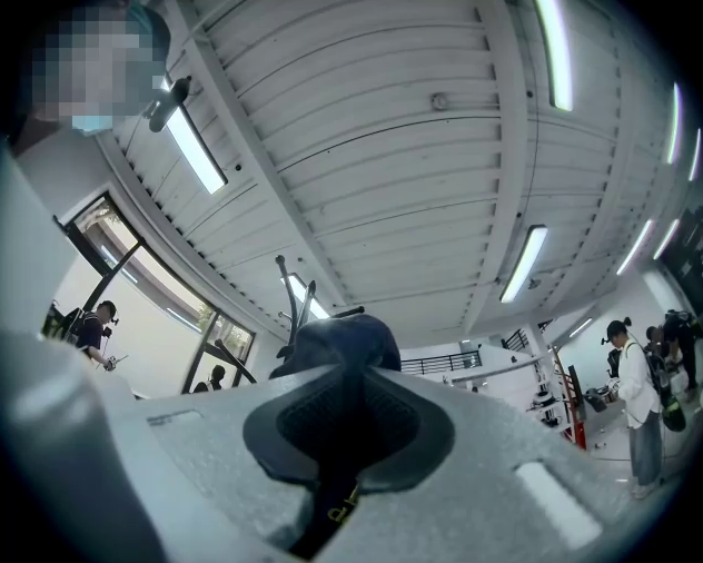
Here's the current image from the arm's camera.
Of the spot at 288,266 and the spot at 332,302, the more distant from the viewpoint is the spot at 332,302.
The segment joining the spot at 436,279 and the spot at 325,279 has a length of 1.40 m.
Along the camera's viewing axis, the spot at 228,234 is 1.72 m out.
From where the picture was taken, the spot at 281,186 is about 1.27 m away.
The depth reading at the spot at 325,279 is 1.92 m.
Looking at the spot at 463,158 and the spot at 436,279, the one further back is the spot at 436,279.
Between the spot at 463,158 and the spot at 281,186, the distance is 1.49 m.
